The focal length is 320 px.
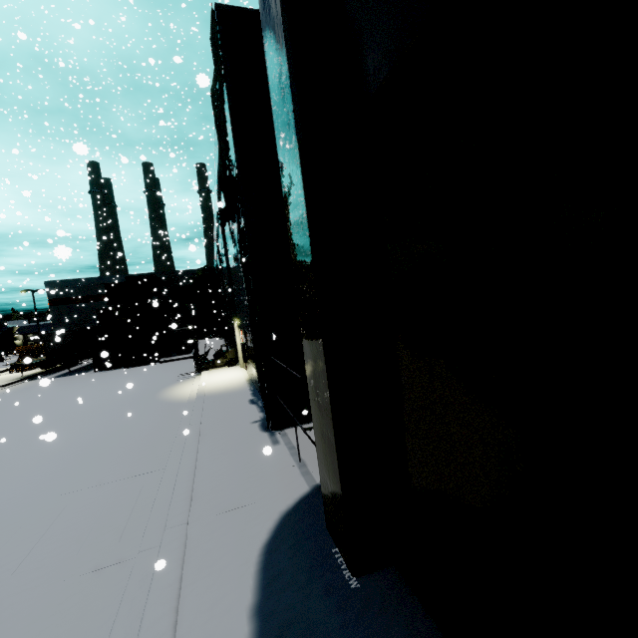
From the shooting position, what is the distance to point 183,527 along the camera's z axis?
4.90 meters

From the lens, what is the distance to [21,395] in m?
20.8

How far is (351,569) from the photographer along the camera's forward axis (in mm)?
3680

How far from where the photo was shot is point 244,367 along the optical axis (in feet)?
60.3

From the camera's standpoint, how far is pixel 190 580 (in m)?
3.92

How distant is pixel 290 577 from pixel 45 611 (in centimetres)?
322

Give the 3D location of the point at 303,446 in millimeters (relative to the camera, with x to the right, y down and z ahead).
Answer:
(-354, 2909, 7301)

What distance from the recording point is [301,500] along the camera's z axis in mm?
5234

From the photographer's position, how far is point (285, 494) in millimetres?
5461

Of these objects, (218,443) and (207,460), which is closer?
(207,460)

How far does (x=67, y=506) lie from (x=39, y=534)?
817 mm

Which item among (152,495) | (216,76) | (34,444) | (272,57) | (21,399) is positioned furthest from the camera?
(21,399)

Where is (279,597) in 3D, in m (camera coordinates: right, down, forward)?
(-0.43, 3.08, 3.52)

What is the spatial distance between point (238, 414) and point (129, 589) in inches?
241

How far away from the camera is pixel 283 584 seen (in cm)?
368

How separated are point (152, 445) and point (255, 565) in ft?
21.8

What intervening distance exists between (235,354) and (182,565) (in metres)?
16.3

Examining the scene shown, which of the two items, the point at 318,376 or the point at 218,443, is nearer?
the point at 318,376

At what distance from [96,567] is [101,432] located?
7.69m

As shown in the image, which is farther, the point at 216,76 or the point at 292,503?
the point at 216,76

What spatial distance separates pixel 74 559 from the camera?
194 inches

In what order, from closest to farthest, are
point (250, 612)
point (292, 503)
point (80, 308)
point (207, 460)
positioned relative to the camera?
point (250, 612)
point (292, 503)
point (207, 460)
point (80, 308)

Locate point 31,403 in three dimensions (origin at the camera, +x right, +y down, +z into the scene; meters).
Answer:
(-15.99, 4.68, 17.73)
